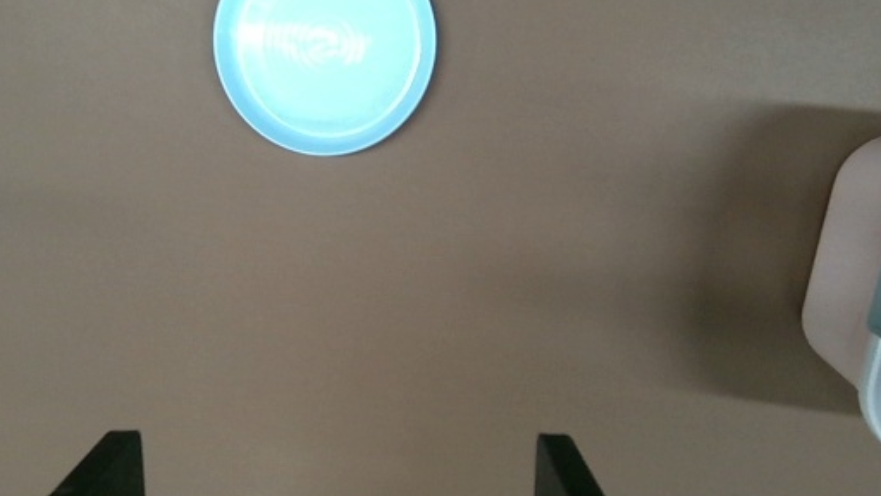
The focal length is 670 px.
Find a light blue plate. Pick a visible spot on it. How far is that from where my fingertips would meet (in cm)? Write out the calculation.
Where the fingertips would meet: at (338, 471), depth ≈ 16.4 cm
Light blue plate: at (324, 21), depth ≈ 55.7 cm
Forward = object depth - fingertip depth = 55.7 - 16.4 = 39.3 cm
Right of the fingertips ≈ -3.7 cm
Down from the fingertips ≈ -22.7 cm
Distance = sqrt(forward^2 + right^2 + down^2) = sqrt(39.3^2 + (-3.7)^2 + (-22.7)^2) = 45.5 cm
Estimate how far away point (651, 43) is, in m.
0.541
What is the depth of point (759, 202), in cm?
55.6
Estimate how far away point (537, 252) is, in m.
0.582
